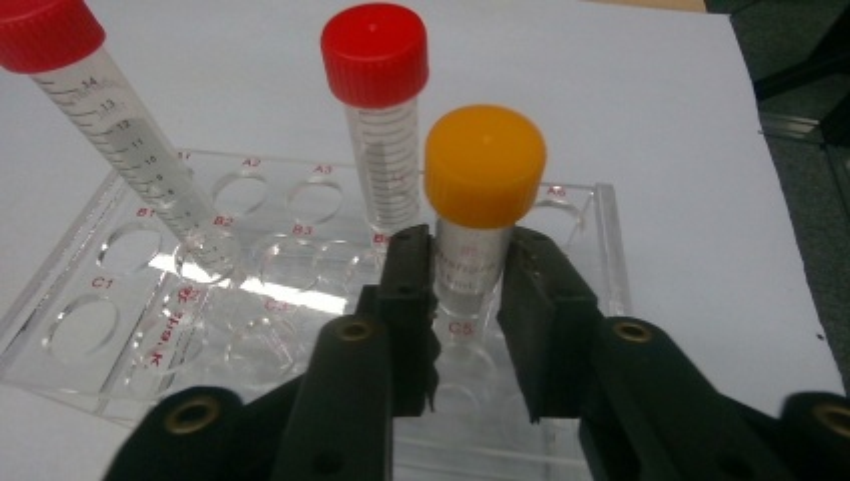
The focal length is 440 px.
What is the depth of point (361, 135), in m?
0.095
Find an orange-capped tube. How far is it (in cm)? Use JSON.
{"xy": [486, 145], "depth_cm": 7.2}
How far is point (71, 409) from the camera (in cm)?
16.5
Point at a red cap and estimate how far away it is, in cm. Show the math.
Location: (373, 35)
Edges: (324, 58), (426, 53)
Apparent size = sqrt((426 - 324)^2 + (58 - 53)^2) = 102 px
Actual size ≈ 1.9 cm
Distance from the camera = focal length * actual size / apparent size = 440 * 1.9 / 102 = 8.2 cm
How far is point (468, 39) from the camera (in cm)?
29.9
